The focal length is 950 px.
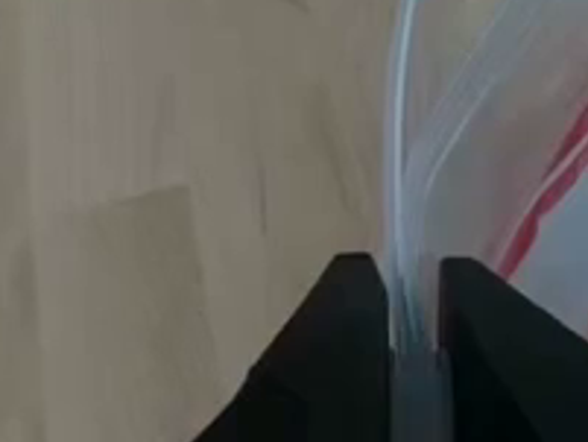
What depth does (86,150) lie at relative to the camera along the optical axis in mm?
266

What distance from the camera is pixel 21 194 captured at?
26.3 centimetres

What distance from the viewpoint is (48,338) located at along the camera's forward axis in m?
0.245

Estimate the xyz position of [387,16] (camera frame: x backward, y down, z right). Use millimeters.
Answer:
(-272, -60, 27)

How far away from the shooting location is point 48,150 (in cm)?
26.8

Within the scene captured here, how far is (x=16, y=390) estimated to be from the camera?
24.0 centimetres

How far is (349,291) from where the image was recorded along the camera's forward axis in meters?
0.095

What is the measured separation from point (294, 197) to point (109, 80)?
68 mm

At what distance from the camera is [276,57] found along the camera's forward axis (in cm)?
27.1

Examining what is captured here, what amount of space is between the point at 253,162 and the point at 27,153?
0.211ft

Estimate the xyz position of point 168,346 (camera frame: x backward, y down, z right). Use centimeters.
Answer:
(-23.9, 3.1, -3.1)

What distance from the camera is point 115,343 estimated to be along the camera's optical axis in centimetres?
24.2

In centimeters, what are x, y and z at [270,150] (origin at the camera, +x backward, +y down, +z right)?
(-25.9, -2.0, -0.6)

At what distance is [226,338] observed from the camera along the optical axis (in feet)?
0.782

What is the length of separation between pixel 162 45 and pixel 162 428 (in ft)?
0.365
